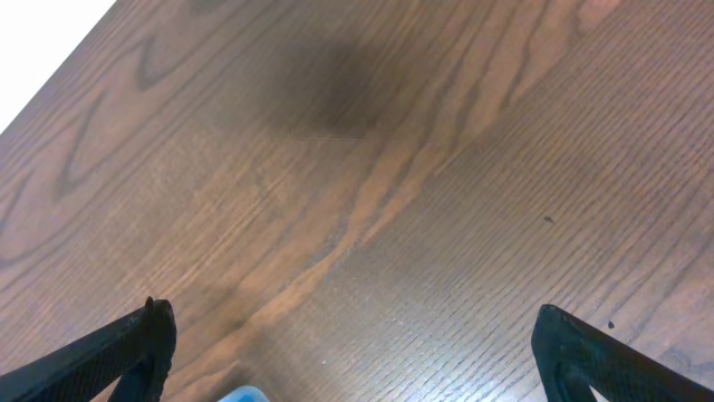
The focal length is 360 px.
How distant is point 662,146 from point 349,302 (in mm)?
240

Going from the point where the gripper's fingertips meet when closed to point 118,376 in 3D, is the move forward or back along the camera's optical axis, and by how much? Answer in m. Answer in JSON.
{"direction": "back", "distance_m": 0.020}

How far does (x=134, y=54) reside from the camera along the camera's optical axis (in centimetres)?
34.7

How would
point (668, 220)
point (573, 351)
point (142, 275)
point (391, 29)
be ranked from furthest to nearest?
point (142, 275), point (391, 29), point (668, 220), point (573, 351)

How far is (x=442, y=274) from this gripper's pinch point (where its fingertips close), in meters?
0.182

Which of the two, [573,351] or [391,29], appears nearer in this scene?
[573,351]

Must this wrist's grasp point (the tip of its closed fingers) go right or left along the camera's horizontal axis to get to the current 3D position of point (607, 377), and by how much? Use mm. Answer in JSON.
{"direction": "right", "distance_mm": 49}

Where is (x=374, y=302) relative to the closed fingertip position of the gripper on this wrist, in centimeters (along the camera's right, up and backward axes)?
(1.6, -4.2, -17.8)

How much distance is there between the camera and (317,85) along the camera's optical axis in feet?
0.985

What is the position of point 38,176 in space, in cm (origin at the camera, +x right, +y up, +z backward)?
(-31.7, 2.3, -36.0)

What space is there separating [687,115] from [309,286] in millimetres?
288

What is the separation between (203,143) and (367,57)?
0.528 feet

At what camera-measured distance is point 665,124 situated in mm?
239

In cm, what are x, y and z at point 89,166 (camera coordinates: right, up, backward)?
(-25.5, 3.2, -34.7)

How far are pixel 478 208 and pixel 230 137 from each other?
213 millimetres

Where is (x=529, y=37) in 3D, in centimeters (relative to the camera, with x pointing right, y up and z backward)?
(12.9, 11.9, -26.5)

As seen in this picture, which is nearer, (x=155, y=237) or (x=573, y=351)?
(x=573, y=351)

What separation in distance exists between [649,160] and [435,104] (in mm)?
147

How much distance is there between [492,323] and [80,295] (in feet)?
1.189

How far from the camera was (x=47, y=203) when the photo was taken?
355 mm

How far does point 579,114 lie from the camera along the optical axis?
25.2cm

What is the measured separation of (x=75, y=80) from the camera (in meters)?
0.361

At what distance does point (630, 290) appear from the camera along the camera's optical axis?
0.235 m

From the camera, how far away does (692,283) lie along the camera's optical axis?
0.747 feet

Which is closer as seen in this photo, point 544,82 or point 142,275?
point 544,82

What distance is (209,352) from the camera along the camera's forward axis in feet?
0.986

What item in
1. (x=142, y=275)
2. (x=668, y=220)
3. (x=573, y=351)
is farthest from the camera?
(x=142, y=275)
